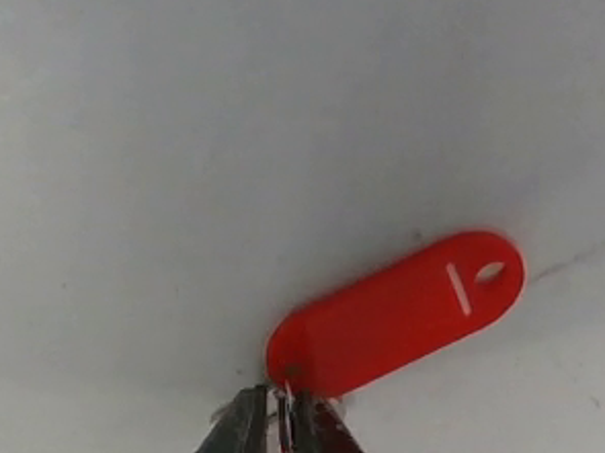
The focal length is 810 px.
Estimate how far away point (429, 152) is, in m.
0.126
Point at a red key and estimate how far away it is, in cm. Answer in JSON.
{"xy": [343, 341], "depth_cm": 14.3}
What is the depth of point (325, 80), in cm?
11.4
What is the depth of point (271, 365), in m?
0.146
